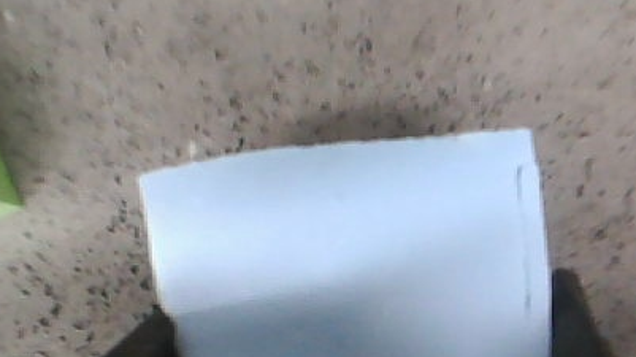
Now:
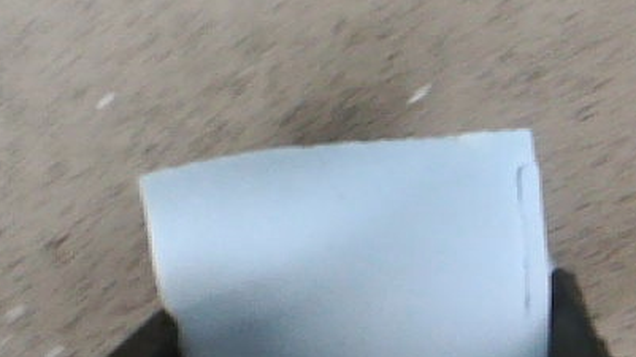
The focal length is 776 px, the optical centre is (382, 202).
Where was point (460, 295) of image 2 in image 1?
moved
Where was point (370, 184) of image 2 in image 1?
moved
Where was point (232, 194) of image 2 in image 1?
moved
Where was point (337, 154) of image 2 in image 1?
moved
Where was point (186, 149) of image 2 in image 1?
hidden
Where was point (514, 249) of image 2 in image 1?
moved
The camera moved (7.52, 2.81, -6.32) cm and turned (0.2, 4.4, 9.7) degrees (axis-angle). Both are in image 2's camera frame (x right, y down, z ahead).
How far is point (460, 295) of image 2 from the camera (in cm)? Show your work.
Same point in image 1: it moved, so can't triangulate
Estimated depth ≈ 11.3 cm
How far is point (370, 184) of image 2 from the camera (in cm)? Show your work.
Same point in image 1: it moved, so can't triangulate
Estimated depth ≈ 11.1 cm
